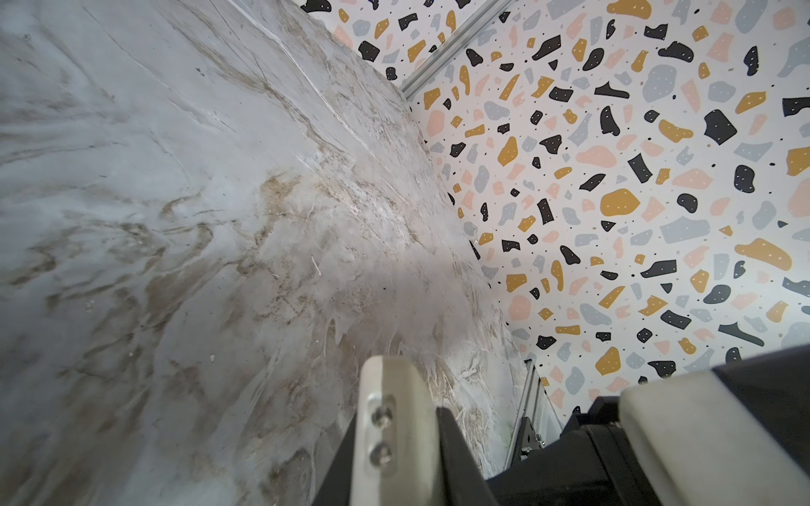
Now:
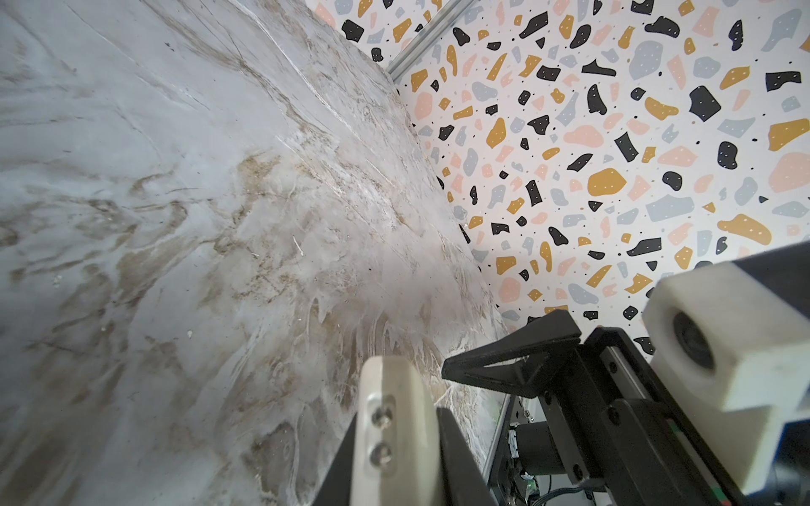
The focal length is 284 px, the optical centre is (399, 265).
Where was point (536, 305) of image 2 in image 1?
[547, 324]
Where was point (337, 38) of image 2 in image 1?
[354, 59]
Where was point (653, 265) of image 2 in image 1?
[668, 287]
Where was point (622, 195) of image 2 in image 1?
[635, 215]
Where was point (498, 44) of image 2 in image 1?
[510, 66]
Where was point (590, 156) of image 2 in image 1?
[603, 176]
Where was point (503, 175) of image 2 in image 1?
[514, 192]
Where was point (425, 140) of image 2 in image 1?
[437, 156]
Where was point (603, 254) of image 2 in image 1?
[616, 275]
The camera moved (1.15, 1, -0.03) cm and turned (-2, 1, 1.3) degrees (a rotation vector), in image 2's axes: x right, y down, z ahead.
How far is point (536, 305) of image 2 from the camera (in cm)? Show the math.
In image 1: (547, 324)
Lens distortion: small
Without the rotation = (547, 324) rotated by (2, -1, -1.3) degrees = (541, 310)
Parallax in x = 541 - 536 = 5 px, too small to triangulate
Depth by eye ~ 69.5 cm
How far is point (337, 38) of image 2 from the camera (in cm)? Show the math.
In image 1: (354, 59)
Lens distortion: small, but non-square pixels can throw off triangulation
Depth by eye ~ 52.7 cm
